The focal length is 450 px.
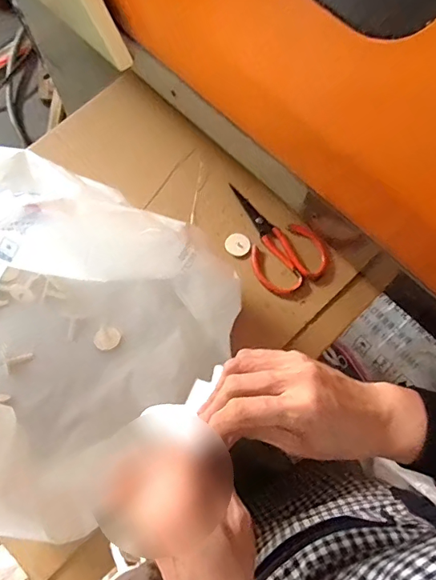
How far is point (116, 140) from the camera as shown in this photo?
0.713 meters

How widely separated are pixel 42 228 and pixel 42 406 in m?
0.236

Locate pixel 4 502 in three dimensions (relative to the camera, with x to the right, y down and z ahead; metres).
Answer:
(-0.198, 0.197, 0.408)

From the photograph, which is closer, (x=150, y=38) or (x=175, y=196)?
(x=150, y=38)

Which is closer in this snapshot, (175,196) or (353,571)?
(353,571)

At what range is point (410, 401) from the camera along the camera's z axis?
324 mm

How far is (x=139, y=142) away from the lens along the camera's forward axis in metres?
0.713

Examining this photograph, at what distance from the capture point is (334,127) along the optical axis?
438mm

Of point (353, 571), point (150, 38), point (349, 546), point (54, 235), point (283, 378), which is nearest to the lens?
point (283, 378)

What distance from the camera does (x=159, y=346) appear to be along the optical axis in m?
0.623

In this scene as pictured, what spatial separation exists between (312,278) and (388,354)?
81.2 centimetres

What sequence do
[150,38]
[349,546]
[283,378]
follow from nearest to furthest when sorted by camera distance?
[283,378], [349,546], [150,38]

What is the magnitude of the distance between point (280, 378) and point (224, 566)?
0.392 ft

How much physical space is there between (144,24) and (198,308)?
35.7 cm

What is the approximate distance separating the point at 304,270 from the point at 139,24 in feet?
1.264

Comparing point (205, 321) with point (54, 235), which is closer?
point (54, 235)

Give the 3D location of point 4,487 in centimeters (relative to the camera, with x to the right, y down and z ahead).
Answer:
(-20.1, 18.6, 41.4)

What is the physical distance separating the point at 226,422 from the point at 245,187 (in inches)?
19.55

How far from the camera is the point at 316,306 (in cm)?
65.6

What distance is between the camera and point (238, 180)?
70.8 cm

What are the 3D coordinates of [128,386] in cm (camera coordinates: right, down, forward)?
(-12.1, 13.0, 60.3)

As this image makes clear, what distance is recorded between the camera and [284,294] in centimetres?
65.8

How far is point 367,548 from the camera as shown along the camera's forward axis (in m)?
0.404
